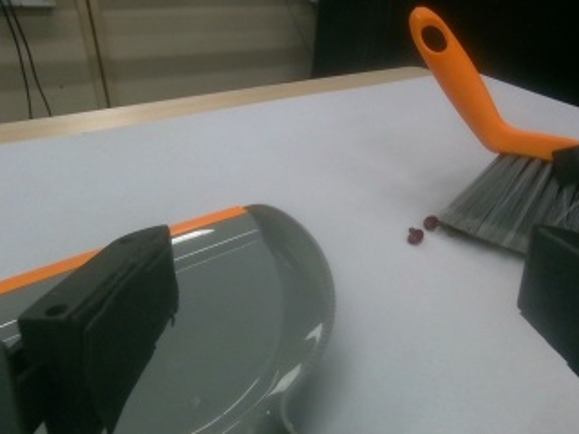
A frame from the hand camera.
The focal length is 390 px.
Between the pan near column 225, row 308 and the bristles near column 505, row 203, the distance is one hundred ninety-four millimetres.
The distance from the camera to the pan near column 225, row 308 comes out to two hundred five millimetres.
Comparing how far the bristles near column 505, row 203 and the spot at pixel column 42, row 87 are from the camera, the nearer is the bristles near column 505, row 203.
